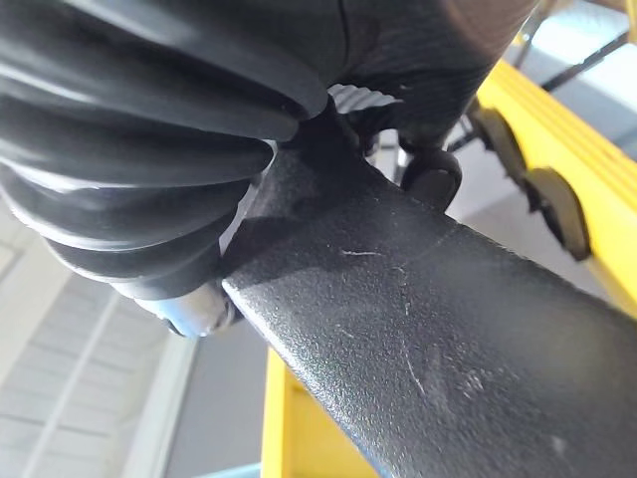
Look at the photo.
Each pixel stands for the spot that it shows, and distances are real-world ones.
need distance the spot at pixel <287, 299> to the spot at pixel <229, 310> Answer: Just about 3.3 cm.
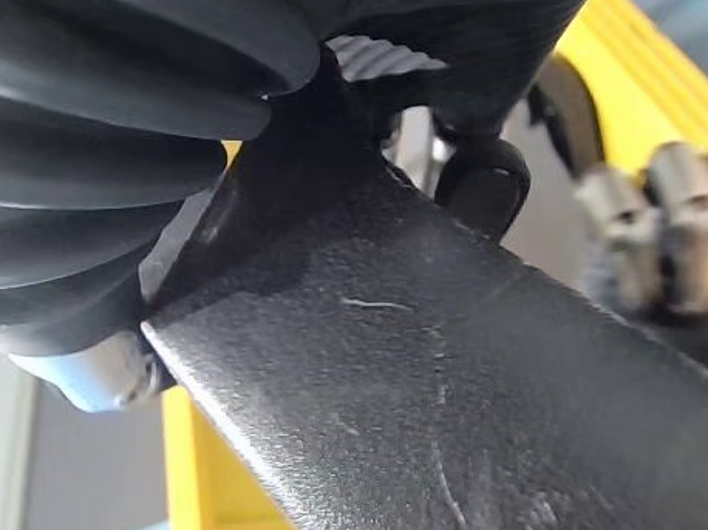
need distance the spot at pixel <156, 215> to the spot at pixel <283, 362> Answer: Just about 2.8 cm.
